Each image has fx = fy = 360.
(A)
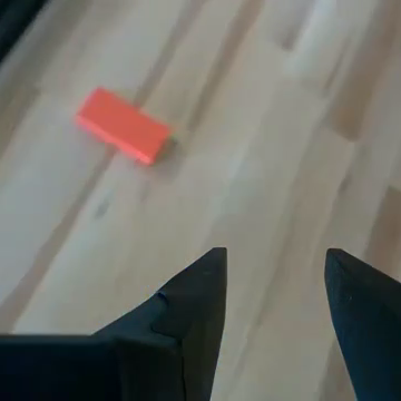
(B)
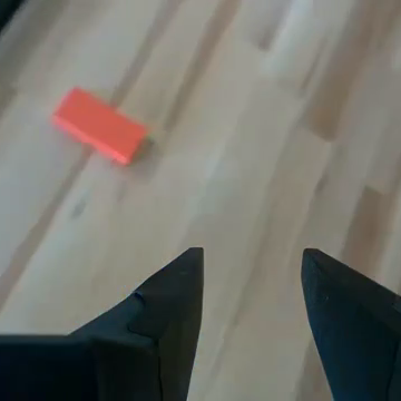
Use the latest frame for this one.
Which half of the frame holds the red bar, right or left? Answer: Left
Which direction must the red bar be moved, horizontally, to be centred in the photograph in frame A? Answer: Right
